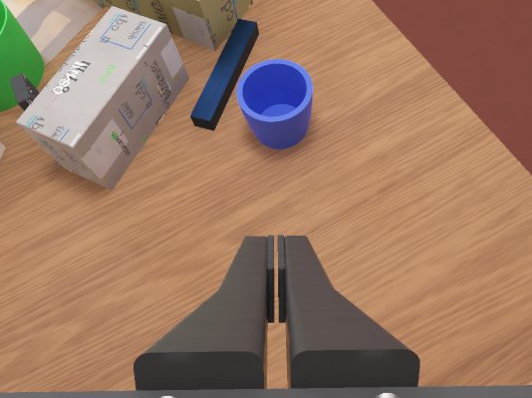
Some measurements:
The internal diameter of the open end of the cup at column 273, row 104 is 49 mm.
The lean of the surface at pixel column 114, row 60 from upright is 90°.
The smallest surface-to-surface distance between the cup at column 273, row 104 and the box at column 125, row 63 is 70 mm.
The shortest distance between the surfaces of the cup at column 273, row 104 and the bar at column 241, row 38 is 27 mm.
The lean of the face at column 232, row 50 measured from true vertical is 90°.
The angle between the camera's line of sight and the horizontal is 65°.
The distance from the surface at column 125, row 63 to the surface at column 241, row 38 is 116 mm.
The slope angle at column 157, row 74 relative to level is 90°.
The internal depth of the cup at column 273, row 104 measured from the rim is 48 mm.
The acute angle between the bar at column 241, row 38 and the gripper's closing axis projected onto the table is 70°.
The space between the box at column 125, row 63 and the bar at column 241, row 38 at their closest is 25 mm.
